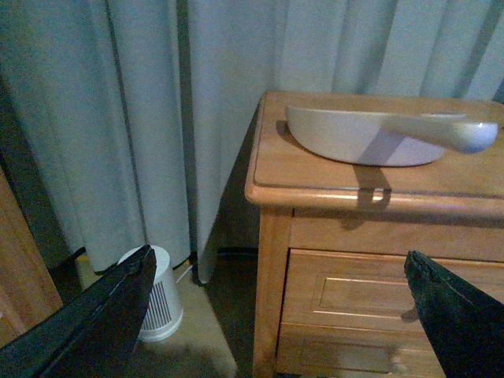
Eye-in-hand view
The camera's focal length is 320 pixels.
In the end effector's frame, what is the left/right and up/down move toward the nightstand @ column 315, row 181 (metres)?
0.06 metres to the right and 0.09 metres down
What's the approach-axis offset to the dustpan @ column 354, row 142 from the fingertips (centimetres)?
~24 centimetres
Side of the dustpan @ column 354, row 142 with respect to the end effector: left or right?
right
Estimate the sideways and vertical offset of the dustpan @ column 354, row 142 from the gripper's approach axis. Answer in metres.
0.10 metres to the right and 0.05 metres down
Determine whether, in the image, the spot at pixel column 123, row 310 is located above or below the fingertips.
below
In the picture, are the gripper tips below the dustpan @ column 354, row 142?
yes
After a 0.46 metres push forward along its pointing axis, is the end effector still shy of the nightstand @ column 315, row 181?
no
